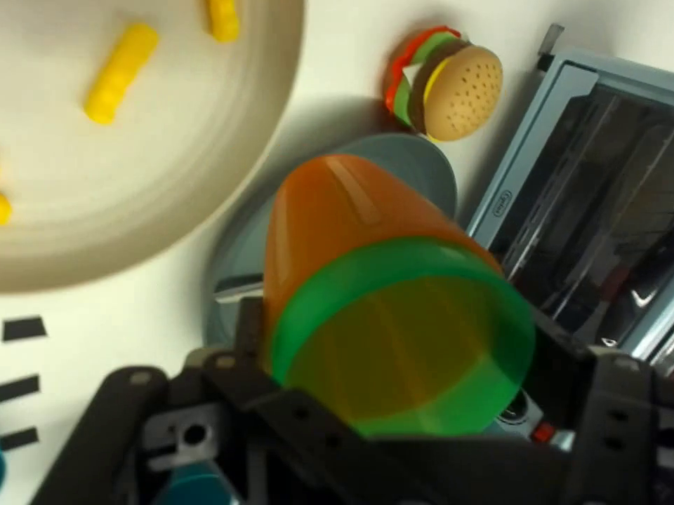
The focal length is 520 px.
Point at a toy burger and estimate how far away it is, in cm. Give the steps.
Position in the image: (444, 72)
Endpoints: (392, 55), (491, 113)
Size in the image = sqrt((491 - 392)^2 + (113 - 55)^2) = 115 px
Physical size ≈ 7.9 cm
Distance = focal length * physical size / size in the image = 520 * 7.9 / 115 = 35.7 cm
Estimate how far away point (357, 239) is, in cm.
13.5
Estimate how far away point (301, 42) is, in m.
0.273
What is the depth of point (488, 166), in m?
0.503
